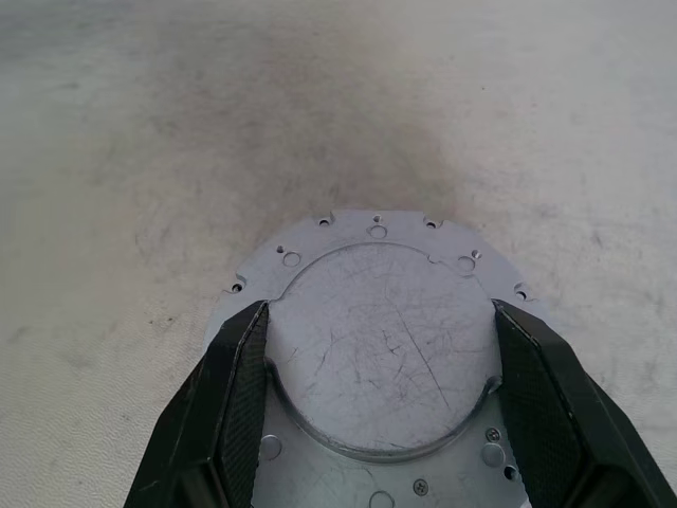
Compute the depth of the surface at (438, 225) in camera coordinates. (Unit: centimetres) 12.4
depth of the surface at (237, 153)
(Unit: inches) 8.2
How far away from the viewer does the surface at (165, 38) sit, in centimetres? 28.2
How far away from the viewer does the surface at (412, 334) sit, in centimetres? 10.1
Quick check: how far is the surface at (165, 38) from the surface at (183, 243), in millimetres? 186
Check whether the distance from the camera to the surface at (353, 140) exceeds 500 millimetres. no
